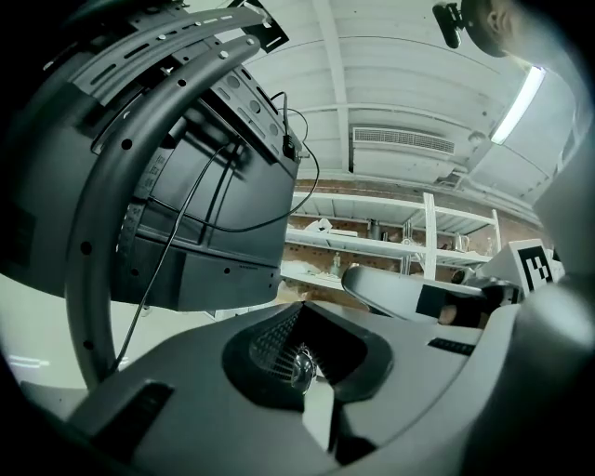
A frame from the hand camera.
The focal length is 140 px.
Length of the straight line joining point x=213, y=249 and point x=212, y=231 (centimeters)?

roughly 3.8 cm

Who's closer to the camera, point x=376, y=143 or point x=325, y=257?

point x=376, y=143

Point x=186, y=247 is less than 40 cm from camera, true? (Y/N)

Y

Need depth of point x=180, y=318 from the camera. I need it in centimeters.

roughly 138.1 cm

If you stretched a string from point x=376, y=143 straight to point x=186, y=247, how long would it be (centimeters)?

roughly 197.8 cm

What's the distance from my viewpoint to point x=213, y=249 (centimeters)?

roughly 25.8 cm

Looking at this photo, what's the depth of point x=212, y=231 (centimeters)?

roughly 25.8 cm

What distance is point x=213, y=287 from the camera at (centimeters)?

roughly 23.1 cm

